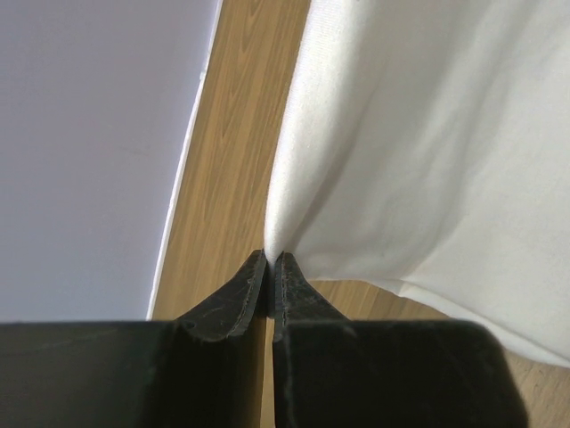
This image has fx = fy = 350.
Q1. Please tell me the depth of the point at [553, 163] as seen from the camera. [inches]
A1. Roughly 6.0 inches.

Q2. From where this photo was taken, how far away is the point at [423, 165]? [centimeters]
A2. Approximately 19.3 centimeters.

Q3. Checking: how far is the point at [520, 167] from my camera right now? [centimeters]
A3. It's roughly 16.3 centimeters from the lens.

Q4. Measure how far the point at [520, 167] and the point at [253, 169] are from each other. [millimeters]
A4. Approximately 237 millimeters.

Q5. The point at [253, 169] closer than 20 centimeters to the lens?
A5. Nope.

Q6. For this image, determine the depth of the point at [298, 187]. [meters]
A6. Maybe 0.133 meters.

